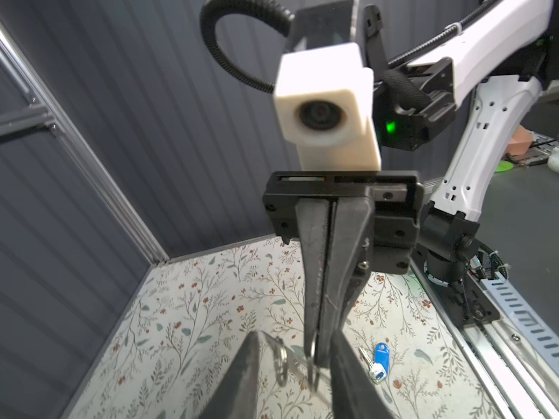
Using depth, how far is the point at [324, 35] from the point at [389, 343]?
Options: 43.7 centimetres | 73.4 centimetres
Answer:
43.7 centimetres
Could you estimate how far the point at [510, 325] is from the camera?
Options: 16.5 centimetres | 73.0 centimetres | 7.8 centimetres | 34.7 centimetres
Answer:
34.7 centimetres
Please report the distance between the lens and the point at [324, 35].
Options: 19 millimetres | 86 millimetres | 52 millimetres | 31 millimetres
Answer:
86 millimetres
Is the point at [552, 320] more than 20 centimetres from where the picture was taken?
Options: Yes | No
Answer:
Yes
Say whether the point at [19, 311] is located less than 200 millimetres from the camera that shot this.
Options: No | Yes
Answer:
No
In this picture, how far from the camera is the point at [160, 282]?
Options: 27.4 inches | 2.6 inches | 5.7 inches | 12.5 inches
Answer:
27.4 inches
